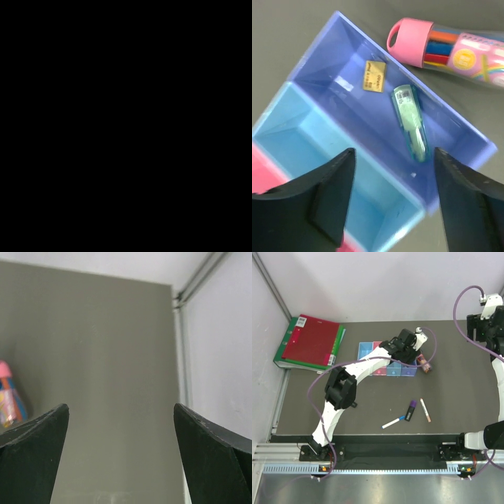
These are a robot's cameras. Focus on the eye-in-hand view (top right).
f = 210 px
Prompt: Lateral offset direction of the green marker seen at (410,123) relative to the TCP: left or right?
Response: Right

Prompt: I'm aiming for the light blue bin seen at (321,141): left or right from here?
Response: Left

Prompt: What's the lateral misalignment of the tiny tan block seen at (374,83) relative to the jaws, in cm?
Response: Left 2.1 centimeters

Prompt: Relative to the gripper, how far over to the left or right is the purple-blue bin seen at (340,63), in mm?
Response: Left 60 millimeters

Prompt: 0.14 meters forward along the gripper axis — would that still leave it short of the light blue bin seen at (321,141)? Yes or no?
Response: No

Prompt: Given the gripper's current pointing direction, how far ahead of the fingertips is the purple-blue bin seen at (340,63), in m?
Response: 0.118 meters

